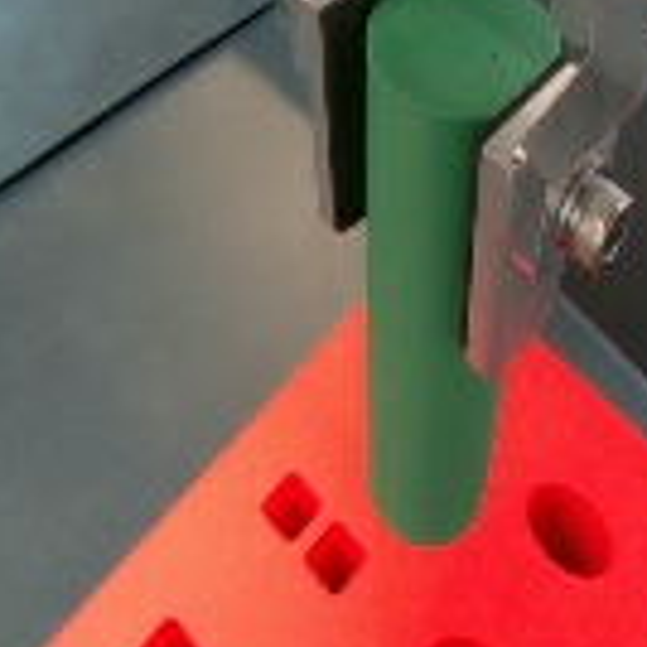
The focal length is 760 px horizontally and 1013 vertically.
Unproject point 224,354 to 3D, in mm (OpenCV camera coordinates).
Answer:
(-51, 13, 402)

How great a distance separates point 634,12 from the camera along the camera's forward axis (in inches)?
3.97

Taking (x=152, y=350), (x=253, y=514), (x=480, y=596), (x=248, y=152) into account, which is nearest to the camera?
(x=480, y=596)

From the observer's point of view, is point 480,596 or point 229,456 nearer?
point 480,596

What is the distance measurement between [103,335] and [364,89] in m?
0.297

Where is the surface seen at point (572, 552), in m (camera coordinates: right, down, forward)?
(0.109, 0.076, 0.319)

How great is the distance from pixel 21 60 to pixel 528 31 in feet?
1.335

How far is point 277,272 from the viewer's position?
424mm

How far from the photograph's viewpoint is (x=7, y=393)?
399mm

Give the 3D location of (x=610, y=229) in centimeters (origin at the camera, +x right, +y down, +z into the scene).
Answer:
(4.2, -1.0, 10.8)

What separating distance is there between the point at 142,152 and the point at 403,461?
34.0cm

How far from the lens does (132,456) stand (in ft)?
1.237

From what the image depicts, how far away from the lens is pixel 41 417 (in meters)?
0.391

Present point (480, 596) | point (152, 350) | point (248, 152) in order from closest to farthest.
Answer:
point (480, 596)
point (152, 350)
point (248, 152)

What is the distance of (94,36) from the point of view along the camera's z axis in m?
0.483

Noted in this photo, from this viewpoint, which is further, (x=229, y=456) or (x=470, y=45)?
(x=229, y=456)

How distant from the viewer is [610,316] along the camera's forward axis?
38.5 cm

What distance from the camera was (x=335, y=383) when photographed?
0.329 meters

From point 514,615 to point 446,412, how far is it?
0.140m

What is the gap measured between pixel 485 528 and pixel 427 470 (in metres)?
0.131

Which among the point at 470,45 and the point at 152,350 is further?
the point at 152,350

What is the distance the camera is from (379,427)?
175mm
